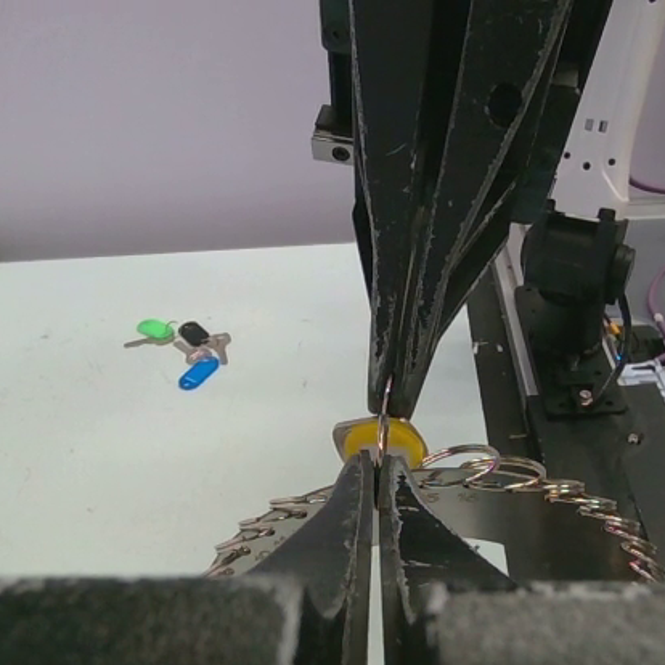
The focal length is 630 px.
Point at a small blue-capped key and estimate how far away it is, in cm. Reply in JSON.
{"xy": [196, 376], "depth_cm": 61.7}
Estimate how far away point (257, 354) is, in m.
0.642
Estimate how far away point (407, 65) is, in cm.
14.3
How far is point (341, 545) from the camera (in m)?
0.090
